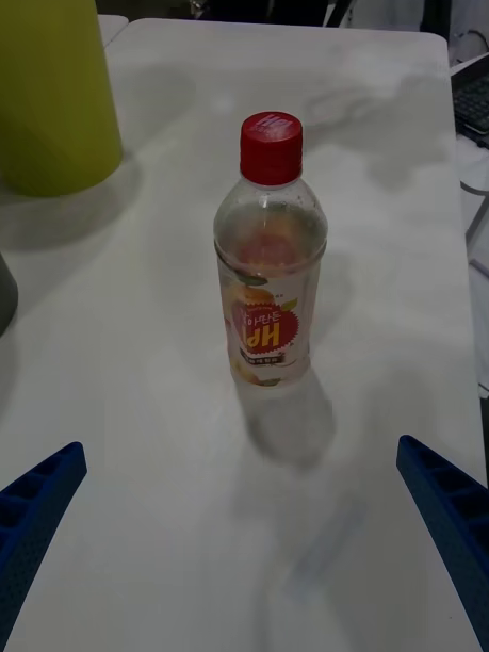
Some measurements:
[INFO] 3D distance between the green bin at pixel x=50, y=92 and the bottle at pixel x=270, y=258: 34.7 cm.
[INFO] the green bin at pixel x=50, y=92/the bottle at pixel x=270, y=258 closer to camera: The bottle.
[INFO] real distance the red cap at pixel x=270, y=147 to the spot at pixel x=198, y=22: 81.9 cm.
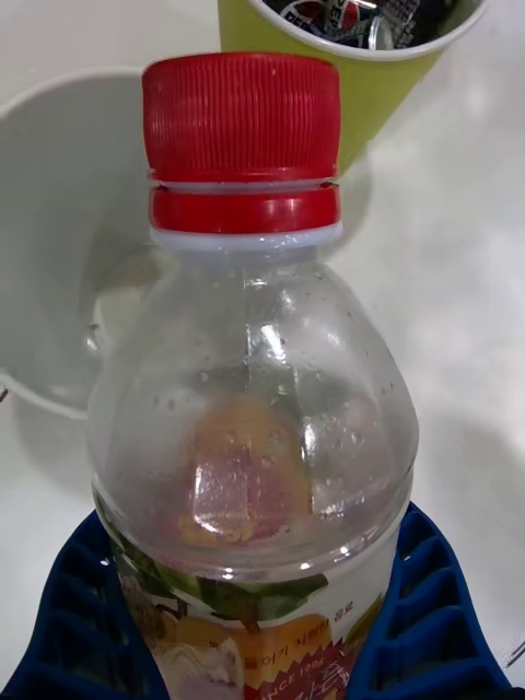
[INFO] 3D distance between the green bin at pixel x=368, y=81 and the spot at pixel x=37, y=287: 28.4 cm.
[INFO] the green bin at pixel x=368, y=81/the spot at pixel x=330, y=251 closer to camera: The green bin at pixel x=368, y=81.
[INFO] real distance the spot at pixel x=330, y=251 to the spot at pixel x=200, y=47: 28.8 cm.
